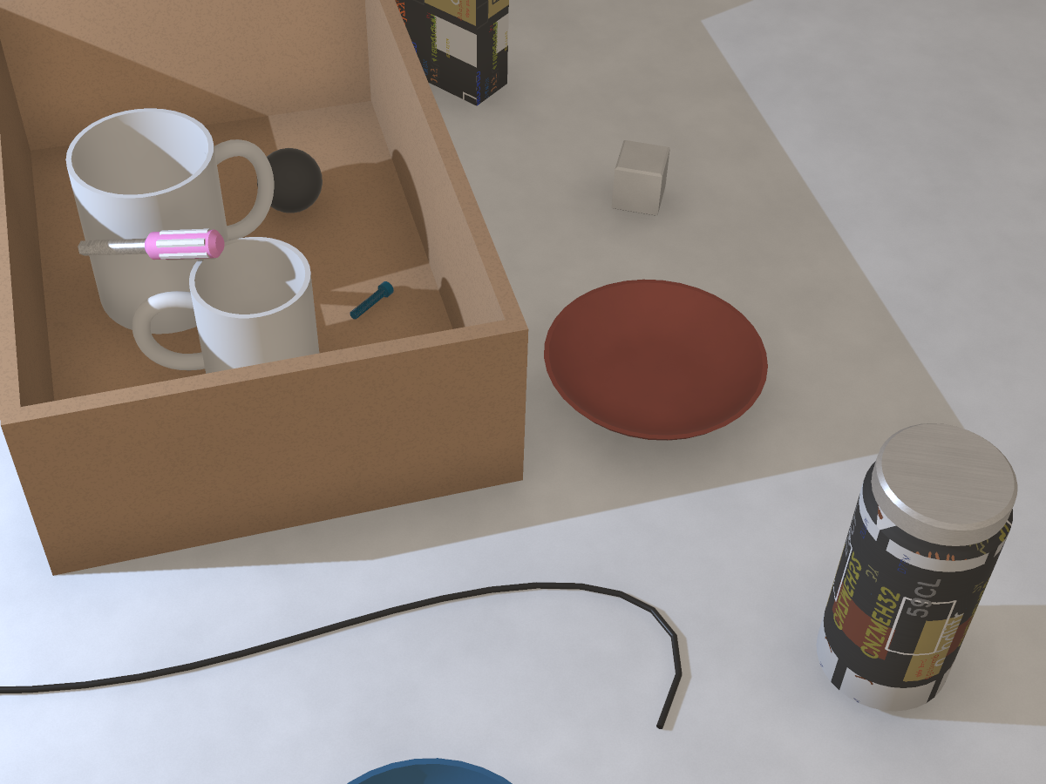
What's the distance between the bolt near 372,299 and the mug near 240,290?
roughly 9.2 centimetres
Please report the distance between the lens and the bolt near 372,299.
Maybe 93.0 centimetres.
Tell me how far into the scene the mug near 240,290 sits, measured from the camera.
About 87.3 centimetres from the camera.
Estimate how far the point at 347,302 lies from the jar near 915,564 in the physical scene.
roughly 42.0 centimetres
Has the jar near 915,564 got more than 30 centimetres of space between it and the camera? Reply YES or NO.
YES
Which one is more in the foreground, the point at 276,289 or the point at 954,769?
It looks like the point at 954,769 is nearer.
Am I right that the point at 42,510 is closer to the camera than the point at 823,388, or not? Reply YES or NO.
YES
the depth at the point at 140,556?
Depth: 80.1 centimetres.
